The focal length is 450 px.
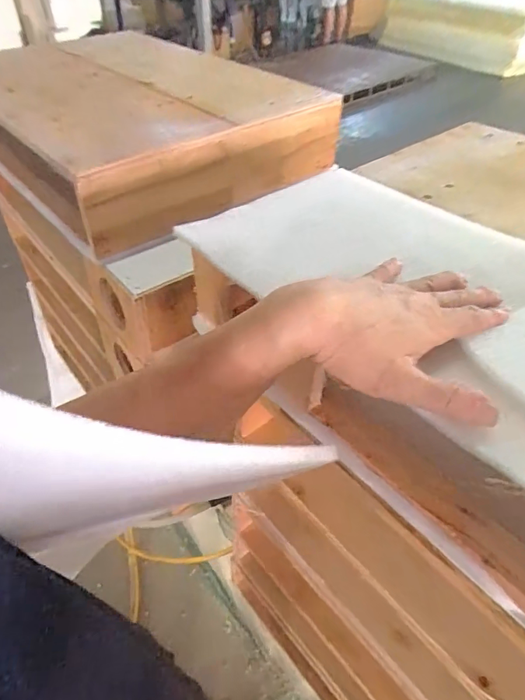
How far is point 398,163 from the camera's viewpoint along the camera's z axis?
0.538m

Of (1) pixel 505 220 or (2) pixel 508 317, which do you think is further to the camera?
(1) pixel 505 220

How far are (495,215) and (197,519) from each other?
113.6 cm

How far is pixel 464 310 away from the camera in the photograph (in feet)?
0.963

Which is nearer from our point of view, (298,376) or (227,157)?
(298,376)

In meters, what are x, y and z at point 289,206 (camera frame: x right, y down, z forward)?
(0.025, -0.139, 0.441)

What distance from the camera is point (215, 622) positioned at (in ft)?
4.061

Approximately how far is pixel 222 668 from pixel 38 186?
47.97 inches

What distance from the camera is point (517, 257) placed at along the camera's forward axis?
37.5cm

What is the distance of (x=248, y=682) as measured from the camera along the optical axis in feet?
3.760

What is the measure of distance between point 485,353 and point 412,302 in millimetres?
58

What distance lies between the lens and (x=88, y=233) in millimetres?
598

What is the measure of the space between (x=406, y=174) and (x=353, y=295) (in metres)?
0.324

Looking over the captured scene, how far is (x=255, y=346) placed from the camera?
265 millimetres

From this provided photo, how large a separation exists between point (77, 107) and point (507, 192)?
0.792 m

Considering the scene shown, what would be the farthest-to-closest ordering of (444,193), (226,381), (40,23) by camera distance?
(40,23) → (444,193) → (226,381)

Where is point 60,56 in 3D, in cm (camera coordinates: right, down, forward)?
(-47.1, -68.4, 102.6)

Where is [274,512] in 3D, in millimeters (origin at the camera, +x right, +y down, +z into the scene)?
(15, 219, 614)

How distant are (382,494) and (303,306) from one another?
0.193 m

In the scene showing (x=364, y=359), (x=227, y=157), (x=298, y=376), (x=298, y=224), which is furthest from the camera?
(x=227, y=157)

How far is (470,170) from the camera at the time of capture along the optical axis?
51.4 centimetres

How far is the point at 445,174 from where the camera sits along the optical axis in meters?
0.508
